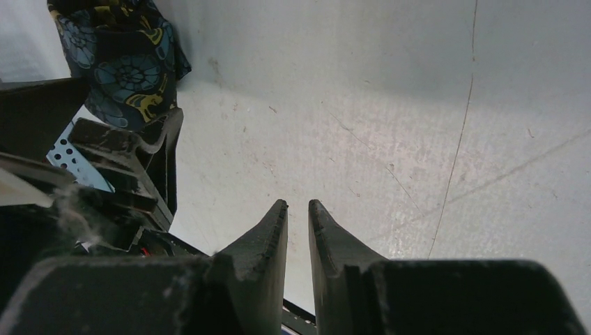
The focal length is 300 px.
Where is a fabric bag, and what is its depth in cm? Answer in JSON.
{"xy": [122, 63], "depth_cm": 18.5}
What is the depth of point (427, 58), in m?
0.143
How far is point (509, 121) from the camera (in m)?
0.138
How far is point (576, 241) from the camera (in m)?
0.150
